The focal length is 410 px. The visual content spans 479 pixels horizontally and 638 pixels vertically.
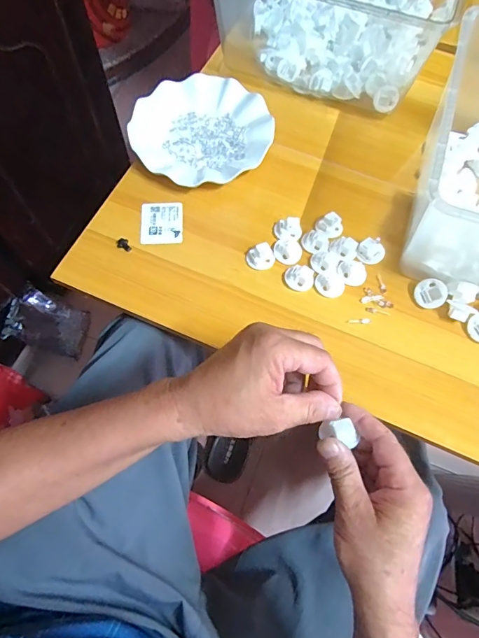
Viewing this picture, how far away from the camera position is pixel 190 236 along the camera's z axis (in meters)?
0.487

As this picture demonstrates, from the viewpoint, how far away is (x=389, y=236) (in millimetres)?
493

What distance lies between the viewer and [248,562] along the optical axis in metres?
0.480

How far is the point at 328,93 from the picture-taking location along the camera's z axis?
22.44 inches

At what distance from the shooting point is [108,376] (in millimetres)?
439

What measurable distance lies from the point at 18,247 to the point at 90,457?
2.132 ft

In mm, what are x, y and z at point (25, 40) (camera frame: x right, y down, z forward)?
(-315, -410, 597)

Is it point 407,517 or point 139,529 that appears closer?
point 407,517

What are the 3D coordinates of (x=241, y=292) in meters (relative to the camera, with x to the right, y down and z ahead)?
(0.002, -0.030, 0.461)

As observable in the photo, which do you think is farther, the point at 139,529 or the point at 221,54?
the point at 221,54

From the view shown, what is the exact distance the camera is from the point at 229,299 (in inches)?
18.05

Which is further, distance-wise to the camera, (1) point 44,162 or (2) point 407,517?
(1) point 44,162

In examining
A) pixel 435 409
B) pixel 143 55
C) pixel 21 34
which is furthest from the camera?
pixel 143 55

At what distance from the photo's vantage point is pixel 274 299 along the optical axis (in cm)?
45.9

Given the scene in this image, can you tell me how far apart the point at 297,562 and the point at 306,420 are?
237 mm

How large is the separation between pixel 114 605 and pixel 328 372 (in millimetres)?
317

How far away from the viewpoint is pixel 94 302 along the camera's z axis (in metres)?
0.925

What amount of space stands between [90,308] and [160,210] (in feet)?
1.652

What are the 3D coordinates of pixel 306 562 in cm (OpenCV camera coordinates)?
(7.2, 26.3, 43.8)

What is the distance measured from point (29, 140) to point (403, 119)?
1.946ft

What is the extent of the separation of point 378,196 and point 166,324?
31.5 cm

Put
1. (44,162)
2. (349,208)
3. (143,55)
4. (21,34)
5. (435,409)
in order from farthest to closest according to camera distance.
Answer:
(143,55) → (44,162) → (21,34) → (349,208) → (435,409)

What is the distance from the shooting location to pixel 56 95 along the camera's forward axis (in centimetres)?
68.8
